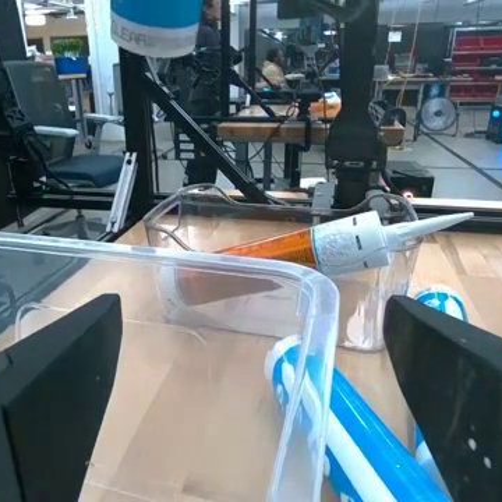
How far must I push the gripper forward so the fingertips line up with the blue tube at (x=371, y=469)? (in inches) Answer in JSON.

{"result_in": 3.6}

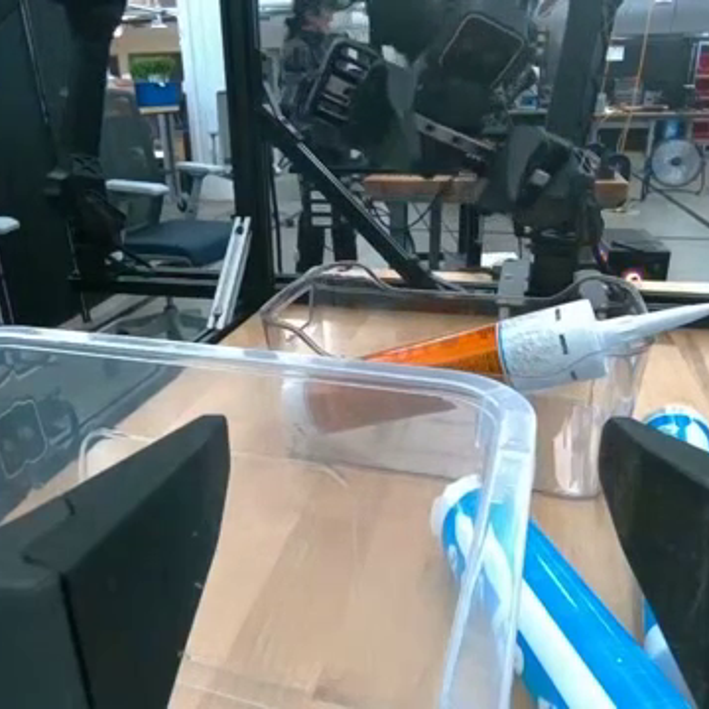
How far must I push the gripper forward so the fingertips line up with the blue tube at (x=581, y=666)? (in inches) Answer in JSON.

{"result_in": 3.5}

